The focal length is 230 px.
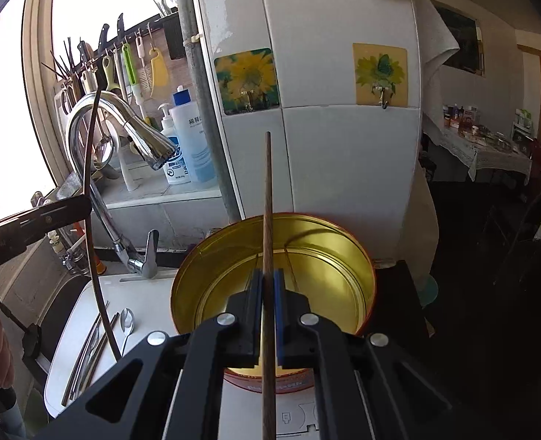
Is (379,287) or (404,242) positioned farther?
(404,242)

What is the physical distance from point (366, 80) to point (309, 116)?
9.6 centimetres

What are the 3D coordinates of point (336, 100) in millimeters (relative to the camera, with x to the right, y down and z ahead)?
(86, -156, 256)

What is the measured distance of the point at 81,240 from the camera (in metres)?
0.422

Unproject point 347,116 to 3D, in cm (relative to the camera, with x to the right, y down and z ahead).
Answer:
(10.4, -13.8, 26.7)

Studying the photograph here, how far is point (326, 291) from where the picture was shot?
32.9cm

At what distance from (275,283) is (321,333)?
43 millimetres

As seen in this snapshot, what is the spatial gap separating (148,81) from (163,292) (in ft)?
1.495

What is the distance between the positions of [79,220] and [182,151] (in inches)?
12.94

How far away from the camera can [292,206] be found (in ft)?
1.212

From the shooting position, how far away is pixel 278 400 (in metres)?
0.208

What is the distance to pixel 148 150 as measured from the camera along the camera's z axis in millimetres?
263

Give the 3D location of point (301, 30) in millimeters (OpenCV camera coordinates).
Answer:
(38, -234, 203)

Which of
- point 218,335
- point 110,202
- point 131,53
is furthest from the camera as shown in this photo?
point 110,202

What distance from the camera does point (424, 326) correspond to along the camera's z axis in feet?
0.949

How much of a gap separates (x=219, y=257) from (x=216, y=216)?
0.121m

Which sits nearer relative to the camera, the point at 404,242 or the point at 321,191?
the point at 321,191

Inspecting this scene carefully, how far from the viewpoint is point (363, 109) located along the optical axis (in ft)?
0.841

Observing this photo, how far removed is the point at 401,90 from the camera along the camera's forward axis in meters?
0.228

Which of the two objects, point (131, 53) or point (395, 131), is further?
point (131, 53)

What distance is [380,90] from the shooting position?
0.235m

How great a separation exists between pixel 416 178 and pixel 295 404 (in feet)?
1.517

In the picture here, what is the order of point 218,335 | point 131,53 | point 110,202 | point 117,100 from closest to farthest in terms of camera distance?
point 218,335 < point 117,100 < point 131,53 < point 110,202
